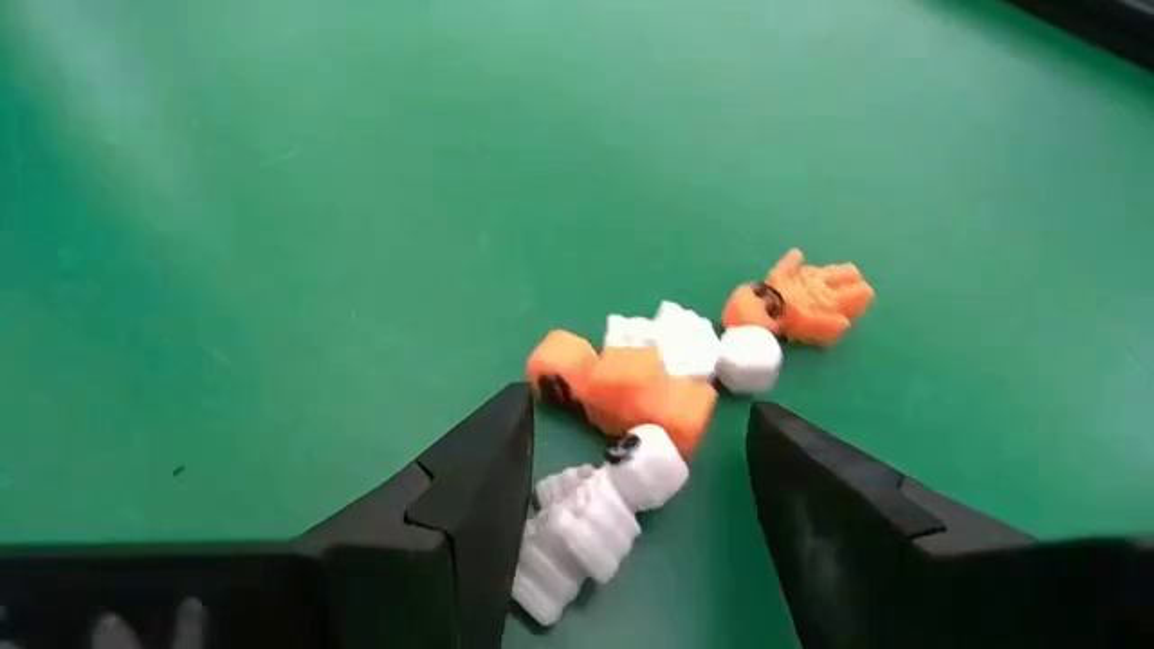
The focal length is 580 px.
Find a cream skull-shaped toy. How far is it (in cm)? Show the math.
Pixel: (583, 530)
Edges: (550, 476), (627, 553)
Size in pixels = sqrt((627 - 550)^2 + (553 - 476)^2) = 109 px
True size: about 1.8 cm
Distance from the camera = focal length * true size / size in pixels = 580 * 1.8 / 109 = 9.6 cm
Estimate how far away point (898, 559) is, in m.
0.061
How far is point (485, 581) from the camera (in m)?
0.079
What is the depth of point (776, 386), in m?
0.125
